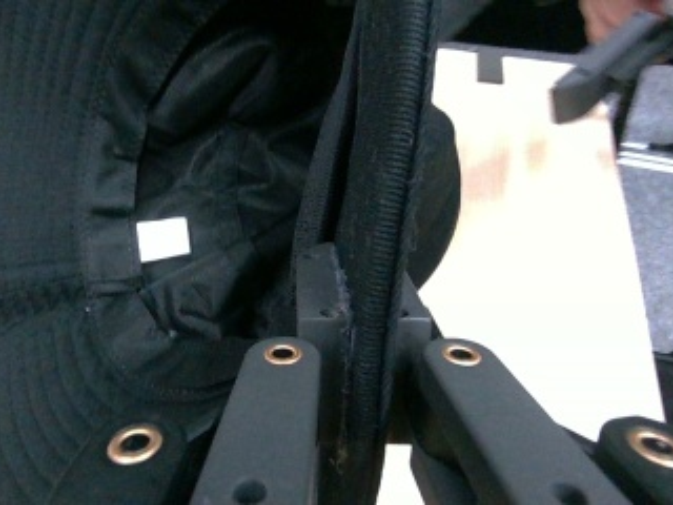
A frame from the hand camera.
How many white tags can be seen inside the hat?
Just one
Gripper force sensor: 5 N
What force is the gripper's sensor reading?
5 N
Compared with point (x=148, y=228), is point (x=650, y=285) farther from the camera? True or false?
True
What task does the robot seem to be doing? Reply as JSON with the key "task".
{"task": "picking up or moving a black hat by its brim"}
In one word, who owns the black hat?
Unknown
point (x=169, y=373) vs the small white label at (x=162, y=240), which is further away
Of point (x=169, y=373) and the small white label at (x=162, y=240), the camera is farther from the small white label at (x=162, y=240).
